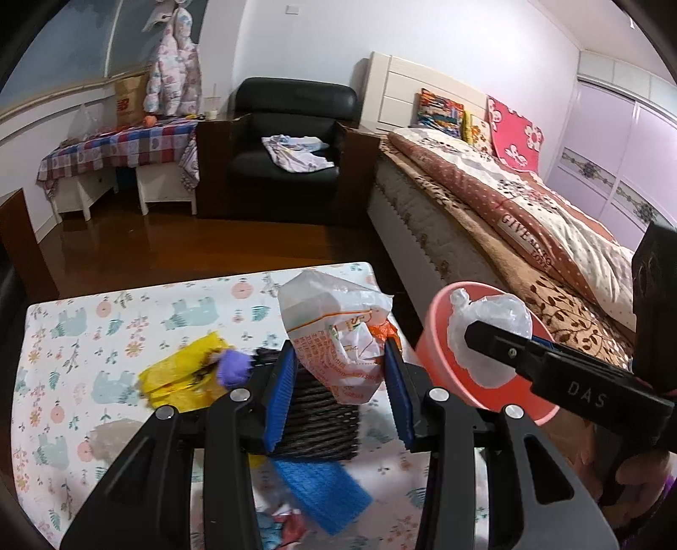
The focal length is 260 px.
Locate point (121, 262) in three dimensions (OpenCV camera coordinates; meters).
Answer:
(-1.058, -0.079, 0.932)

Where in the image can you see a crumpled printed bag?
(339, 334)

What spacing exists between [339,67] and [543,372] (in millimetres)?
2022

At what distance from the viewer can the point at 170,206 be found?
4.364 feet

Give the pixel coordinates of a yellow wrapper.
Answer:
(178,377)

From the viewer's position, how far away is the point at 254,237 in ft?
4.07

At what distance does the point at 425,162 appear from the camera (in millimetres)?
921

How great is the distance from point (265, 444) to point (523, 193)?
86.8cm

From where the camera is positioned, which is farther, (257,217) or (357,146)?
(257,217)

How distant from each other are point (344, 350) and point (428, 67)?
2101mm

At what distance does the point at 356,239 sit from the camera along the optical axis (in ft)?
4.53

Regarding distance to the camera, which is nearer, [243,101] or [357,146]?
[357,146]

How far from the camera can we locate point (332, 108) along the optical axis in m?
1.43

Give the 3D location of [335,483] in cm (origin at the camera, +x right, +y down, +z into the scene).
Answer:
(-0.3, 14.7, 14.4)

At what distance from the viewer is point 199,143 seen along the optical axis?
99.9 centimetres

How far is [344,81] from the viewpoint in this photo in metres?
1.47

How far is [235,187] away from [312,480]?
1.31 meters

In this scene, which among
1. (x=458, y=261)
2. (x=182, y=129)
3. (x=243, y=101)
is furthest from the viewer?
(x=243, y=101)

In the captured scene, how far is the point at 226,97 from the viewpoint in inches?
52.31
